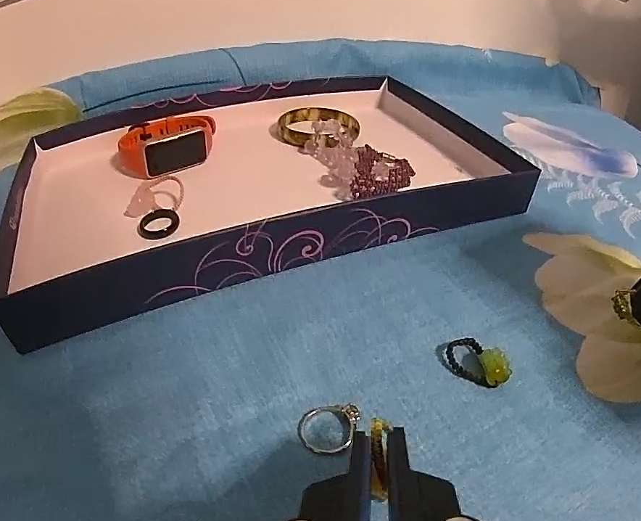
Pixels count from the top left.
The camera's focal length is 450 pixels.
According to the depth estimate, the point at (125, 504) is 11.8 centimetres from the camera.
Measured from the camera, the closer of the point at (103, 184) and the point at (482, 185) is the point at (482, 185).
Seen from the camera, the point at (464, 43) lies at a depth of 48.8 centimetres.
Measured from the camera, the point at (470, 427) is 14.7 centimetres away.
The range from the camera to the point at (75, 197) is 25.6 centimetres.
